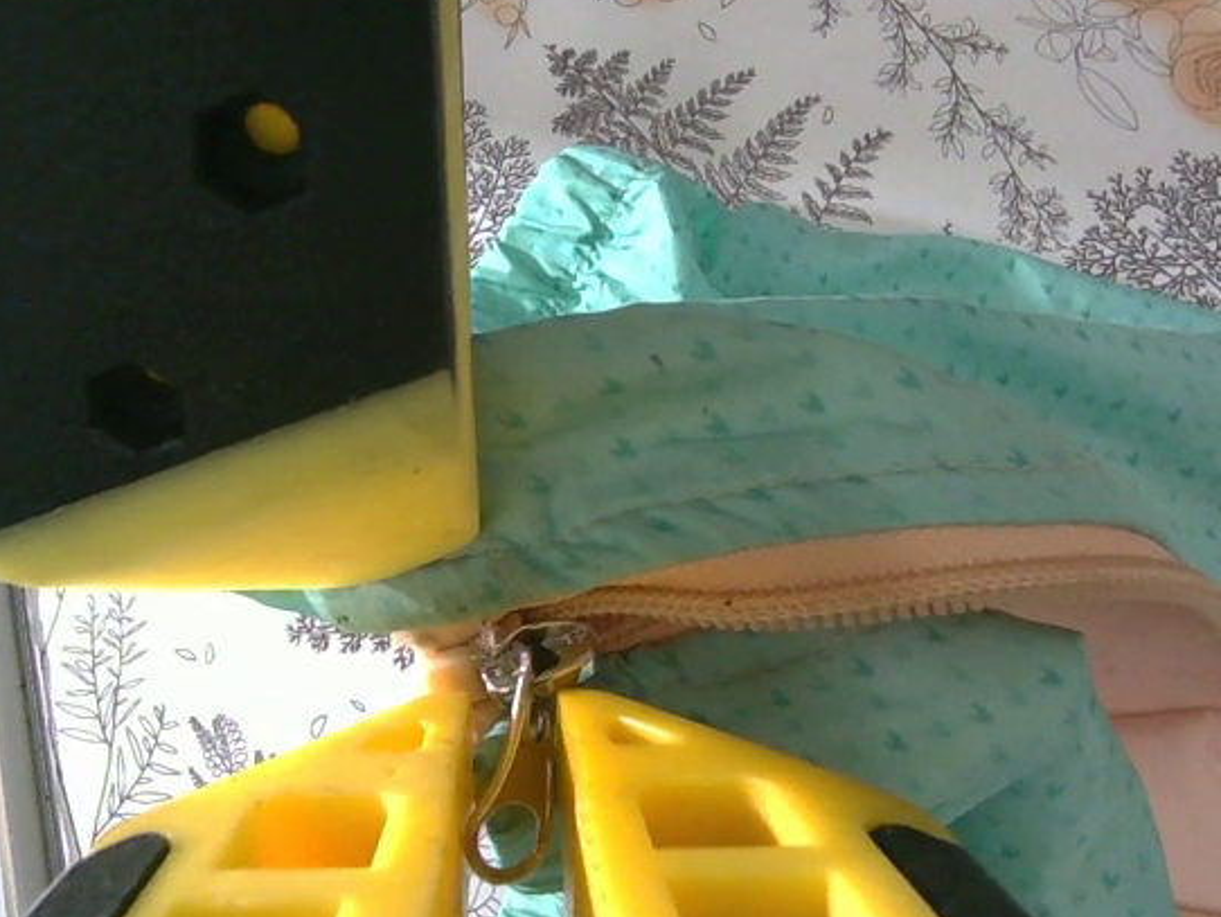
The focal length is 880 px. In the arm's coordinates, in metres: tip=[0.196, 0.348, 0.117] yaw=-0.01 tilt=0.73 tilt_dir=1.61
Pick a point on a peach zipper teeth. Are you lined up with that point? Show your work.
Peach zipper teeth: pixel (861, 584)
Where the gripper would land if lowered vertically: (517, 733)
Error right in the image ≈ 0.038 m
Error up in the image ≈ 0.015 m
Image right, in the arm's axes = (cos(yaw), sin(yaw)) = (cos(-0.01), sin(-0.01)) = (1.000, -0.010)
Image up, in the arm's axes = (-sin(yaw), cos(yaw)) = (0.010, 1.000)
Move = error right × image right + error up × image up = 0.038 × (1.000, -0.010) + 0.015 × (0.010, 1.000) = (0.038, 0.015) m
Target = tip + move = (0.196, 0.348) + (0.038, 0.015) = (0.234, 0.363) m
Length of the move = √(0.038² + 0.015²) = 0.041 m
Lined up (within 0.02 m)? 0.041 ≥ 0.02, so no
